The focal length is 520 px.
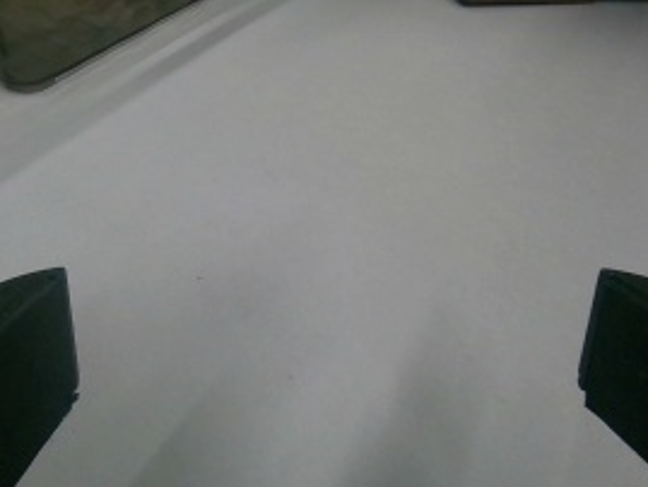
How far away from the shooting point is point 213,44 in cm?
23.3

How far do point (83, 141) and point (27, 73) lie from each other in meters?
0.037

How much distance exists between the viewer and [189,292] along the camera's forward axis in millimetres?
145

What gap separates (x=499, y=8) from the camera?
0.308 m

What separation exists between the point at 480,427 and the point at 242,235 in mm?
86

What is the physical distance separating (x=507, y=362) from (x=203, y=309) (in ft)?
0.281

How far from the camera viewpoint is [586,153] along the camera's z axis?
0.740 feet

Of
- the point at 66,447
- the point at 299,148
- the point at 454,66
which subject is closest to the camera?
the point at 66,447

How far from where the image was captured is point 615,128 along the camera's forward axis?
0.797 ft

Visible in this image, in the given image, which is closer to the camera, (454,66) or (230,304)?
(230,304)

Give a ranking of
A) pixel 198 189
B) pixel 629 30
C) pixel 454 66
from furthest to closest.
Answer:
1. pixel 629 30
2. pixel 454 66
3. pixel 198 189

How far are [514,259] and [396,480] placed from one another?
87mm

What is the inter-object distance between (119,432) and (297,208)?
89 millimetres

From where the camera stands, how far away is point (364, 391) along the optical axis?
135 millimetres

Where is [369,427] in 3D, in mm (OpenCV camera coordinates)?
(11, 45, 129)

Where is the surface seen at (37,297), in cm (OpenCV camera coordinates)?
(-4.1, 0.8, 7.1)

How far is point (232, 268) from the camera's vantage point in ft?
0.502

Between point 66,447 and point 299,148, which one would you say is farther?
point 299,148

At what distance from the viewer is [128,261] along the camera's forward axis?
0.485 feet

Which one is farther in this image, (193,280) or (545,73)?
(545,73)

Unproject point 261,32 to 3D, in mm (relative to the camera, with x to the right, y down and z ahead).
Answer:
(-30, -100, 247)

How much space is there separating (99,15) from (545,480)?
8.54 inches

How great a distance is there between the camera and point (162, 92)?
8.01 inches
